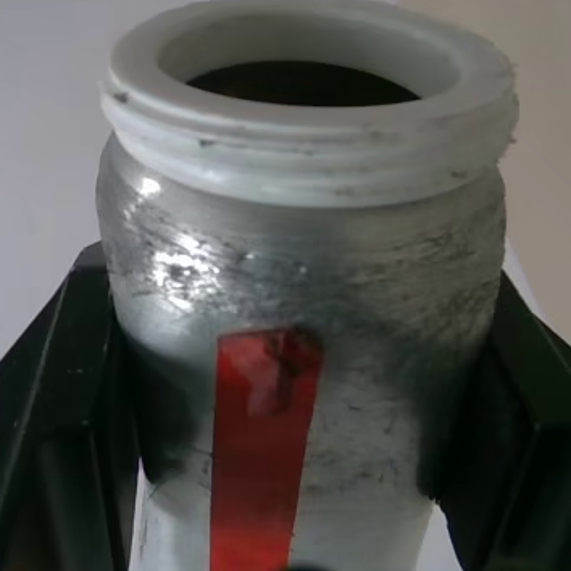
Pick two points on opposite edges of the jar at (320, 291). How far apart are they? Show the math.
Physical span: about 4.0 cm
Edge pixels: (109, 280), (496, 301)
Span in the image = sqrt((496 - 109)^2 + (301 - 280)^2) = 388 px
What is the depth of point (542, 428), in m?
0.060
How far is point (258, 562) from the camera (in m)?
0.077
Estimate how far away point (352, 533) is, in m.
0.075
